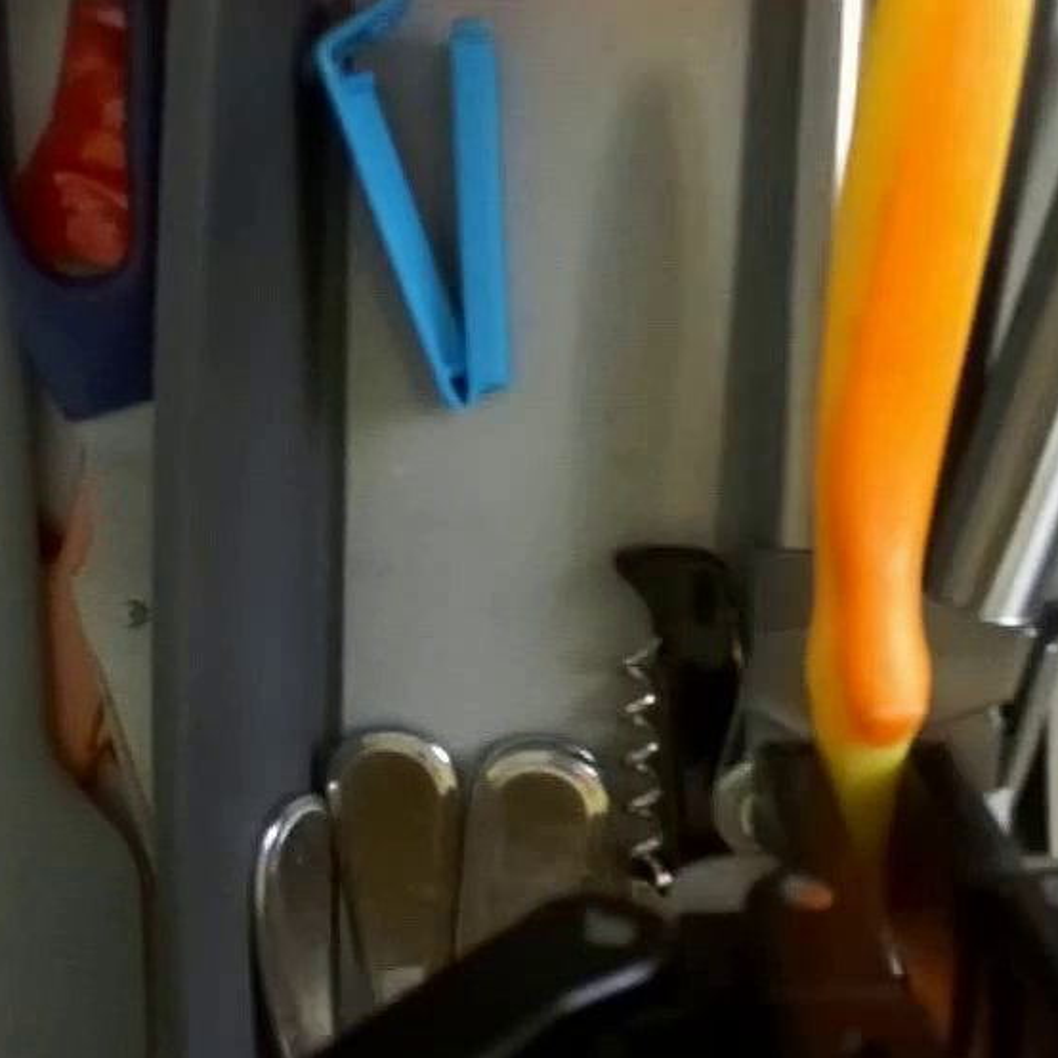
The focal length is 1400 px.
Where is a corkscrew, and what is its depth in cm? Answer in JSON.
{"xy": [684, 667], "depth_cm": 24.6}
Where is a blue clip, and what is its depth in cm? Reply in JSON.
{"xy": [463, 346], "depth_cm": 22.4}
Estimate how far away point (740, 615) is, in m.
0.241
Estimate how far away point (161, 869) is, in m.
0.233
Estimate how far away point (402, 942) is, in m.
0.267
